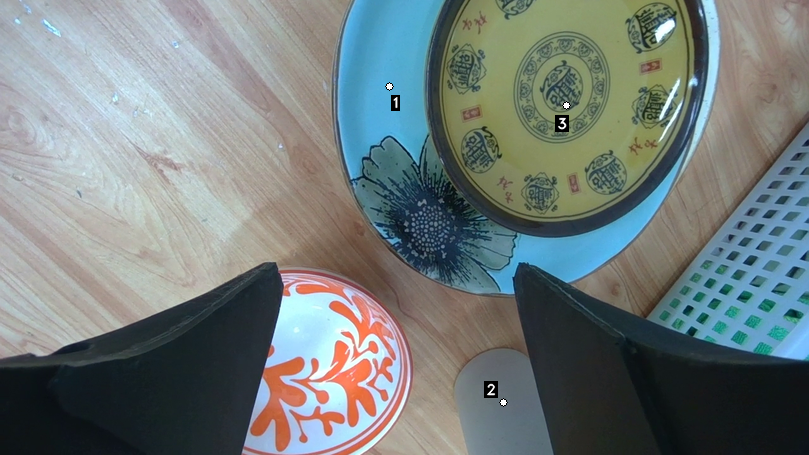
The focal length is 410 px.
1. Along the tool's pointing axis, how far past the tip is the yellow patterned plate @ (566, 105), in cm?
10.3 cm.
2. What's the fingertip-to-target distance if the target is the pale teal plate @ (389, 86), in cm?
9.2 cm.
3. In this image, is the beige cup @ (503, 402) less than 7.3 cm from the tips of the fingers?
No.
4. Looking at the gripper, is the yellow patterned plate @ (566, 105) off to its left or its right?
Right.
